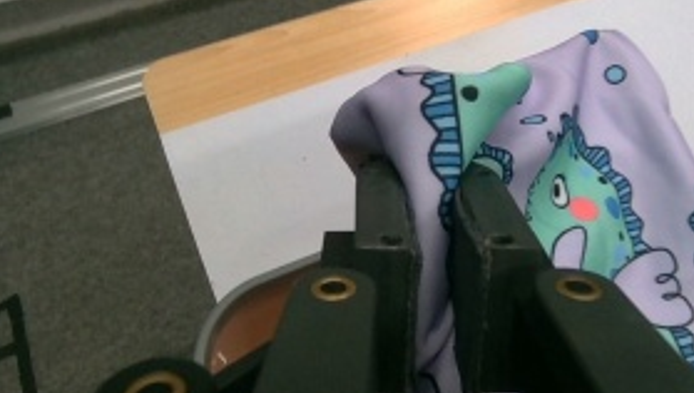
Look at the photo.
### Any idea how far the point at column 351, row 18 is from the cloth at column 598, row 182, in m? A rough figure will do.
Approximately 0.39 metres.

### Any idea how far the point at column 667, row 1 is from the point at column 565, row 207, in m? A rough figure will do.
Approximately 0.46 metres.

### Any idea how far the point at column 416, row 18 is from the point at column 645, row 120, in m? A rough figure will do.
Approximately 0.38 metres.

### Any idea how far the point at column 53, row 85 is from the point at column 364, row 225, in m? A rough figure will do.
Approximately 1.34 metres.

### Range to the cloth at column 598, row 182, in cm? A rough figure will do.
Approximately 14 centimetres.

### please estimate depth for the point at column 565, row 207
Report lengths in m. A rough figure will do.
Approximately 0.13 metres.

